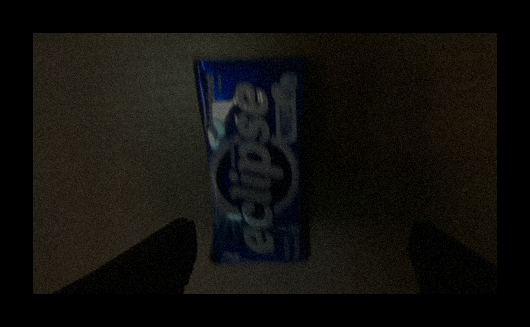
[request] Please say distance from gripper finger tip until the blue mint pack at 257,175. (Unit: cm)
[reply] Distance is 2.3 centimetres.
